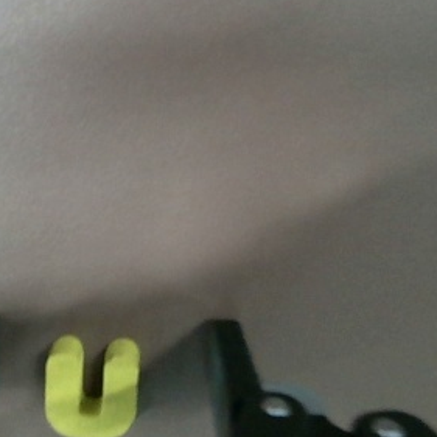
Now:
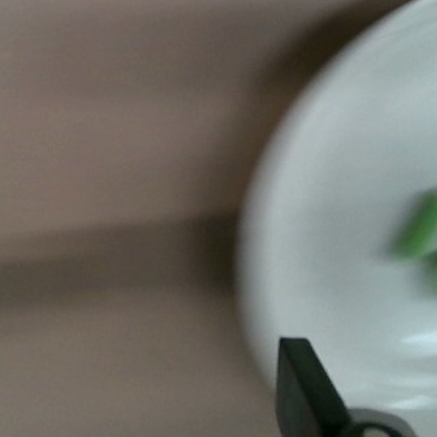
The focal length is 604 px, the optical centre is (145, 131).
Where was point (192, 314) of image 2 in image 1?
out of view
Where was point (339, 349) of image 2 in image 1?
out of view
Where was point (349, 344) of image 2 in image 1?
out of view
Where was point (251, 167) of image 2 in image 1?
out of view
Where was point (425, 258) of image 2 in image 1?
out of view
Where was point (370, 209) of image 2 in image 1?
out of view
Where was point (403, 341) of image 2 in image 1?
out of view
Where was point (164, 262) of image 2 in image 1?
out of view
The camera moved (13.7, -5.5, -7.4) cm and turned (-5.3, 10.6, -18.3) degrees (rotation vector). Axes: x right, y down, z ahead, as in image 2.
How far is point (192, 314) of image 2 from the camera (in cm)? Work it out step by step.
Match in image 1: out of view, so can't triangulate
Depth ~ 24.3 cm
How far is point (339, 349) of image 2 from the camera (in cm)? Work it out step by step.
Match in image 1: out of view, so can't triangulate
Depth ~ 24.1 cm
